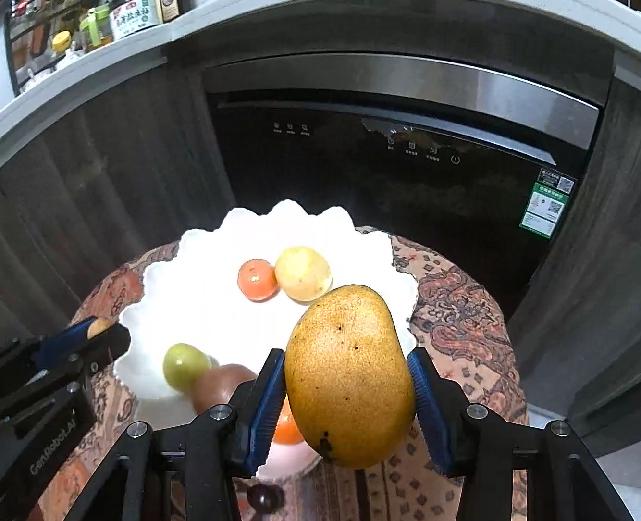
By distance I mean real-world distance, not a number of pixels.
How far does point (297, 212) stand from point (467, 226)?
223 millimetres

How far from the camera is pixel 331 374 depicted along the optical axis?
96 millimetres

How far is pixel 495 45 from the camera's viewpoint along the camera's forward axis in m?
0.193

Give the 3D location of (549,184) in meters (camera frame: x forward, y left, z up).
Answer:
(0.248, -0.249, 0.089)

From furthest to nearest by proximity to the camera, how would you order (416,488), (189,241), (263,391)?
(189,241), (416,488), (263,391)

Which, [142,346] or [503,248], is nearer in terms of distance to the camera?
[142,346]

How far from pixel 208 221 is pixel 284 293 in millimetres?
423

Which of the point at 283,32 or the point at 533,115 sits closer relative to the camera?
the point at 533,115

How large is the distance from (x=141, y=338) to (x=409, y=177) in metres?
0.370

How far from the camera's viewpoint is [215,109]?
48.3 centimetres

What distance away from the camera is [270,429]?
8.3 cm

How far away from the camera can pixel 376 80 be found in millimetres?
297

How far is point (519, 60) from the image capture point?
0.618 feet

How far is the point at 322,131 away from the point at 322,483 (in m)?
0.418

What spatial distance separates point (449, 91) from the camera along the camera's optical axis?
0.257m

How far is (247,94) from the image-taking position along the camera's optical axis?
0.427 m

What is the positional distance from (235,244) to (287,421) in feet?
0.710

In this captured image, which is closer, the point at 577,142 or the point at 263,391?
the point at 263,391

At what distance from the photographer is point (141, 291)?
0.373 metres

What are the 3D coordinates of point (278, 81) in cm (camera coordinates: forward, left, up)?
(37.3, 6.6, 26.0)

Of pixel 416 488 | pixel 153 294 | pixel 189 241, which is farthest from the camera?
pixel 189 241

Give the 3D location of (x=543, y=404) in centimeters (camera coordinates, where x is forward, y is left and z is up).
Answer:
(50.1, -53.2, -34.5)

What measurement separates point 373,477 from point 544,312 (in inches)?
14.19
